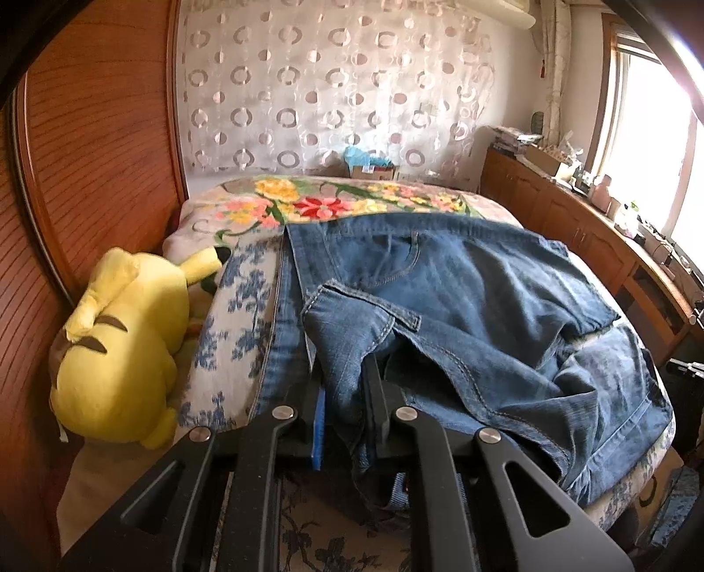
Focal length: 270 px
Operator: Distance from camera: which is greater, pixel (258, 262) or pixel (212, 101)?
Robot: Pixel (212, 101).
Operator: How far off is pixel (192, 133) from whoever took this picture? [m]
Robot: 1.51 m.
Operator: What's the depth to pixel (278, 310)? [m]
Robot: 0.26 m.
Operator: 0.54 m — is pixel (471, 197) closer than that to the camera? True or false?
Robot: False.
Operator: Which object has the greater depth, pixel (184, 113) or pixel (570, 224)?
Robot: Pixel (184, 113).
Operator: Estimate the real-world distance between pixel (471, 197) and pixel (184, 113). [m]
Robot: 2.01 m.
